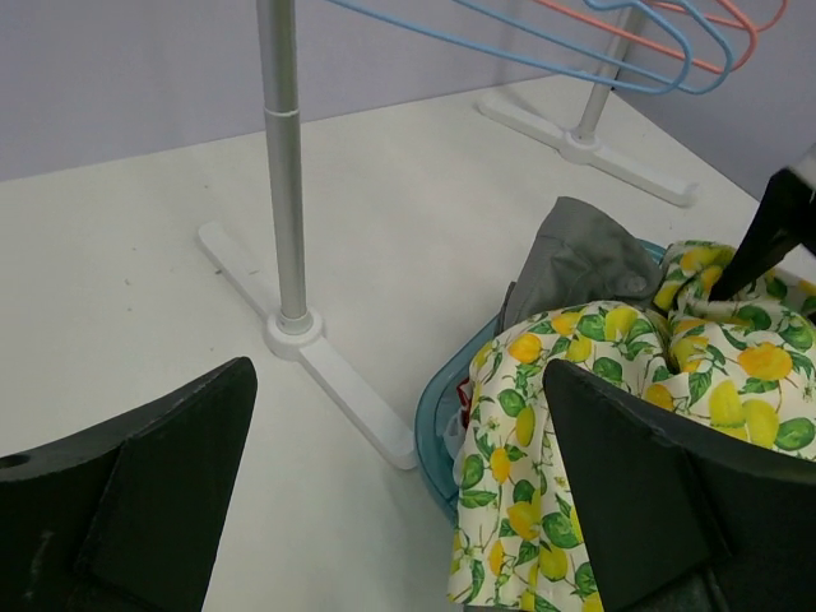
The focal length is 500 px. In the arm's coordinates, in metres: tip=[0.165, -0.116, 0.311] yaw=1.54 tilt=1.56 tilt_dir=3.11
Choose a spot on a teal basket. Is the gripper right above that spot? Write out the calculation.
Teal basket: pixel (437, 407)
Where the gripper would land: (376, 583)
Error right in the image ≈ 0.041 m
Error up in the image ≈ 0.110 m
Image right, in the arm's axes = (cos(yaw), sin(yaw)) = (cos(1.54), sin(1.54)) = (0.031, 1.000)
Image up, in the arm's axes = (-sin(yaw), cos(yaw)) = (-1.000, 0.031)
Move = error right × image right + error up × image up = 0.041 × (0.031, 1.000) + 0.110 × (-1.000, 0.031) = (-0.109, 0.044) m
Target = tip + move = (0.165, -0.116) + (-0.109, 0.044) = (0.056, -0.072) m
Length of the move = √((-0.109)² + 0.044²) = 0.118 m
Lined up (within 0.02 m)? 0.118 ≥ 0.02, so no
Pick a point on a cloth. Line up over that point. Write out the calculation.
Cloth: pixel (723, 364)
Where the gripper would land: (376, 583)
Error right in the image ≈ 0.174 m
Error up in the image ≈ 0.065 m
Image right, in the arm's axes = (cos(yaw), sin(yaw)) = (cos(1.54), sin(1.54)) = (0.031, 1.000)
Image up, in the arm's axes = (-sin(yaw), cos(yaw)) = (-1.000, 0.031)
Move = error right × image right + error up × image up = 0.174 × (0.031, 1.000) + 0.065 × (-1.000, 0.031) = (-0.060, 0.176) m
Target = tip + move = (0.165, -0.116) + (-0.060, 0.176) = (0.105, 0.060) m
Length of the move = √((-0.060)² + 0.176²) = 0.186 m
Already lined up (within 0.02 m)? 0.186 ≥ 0.02, so no
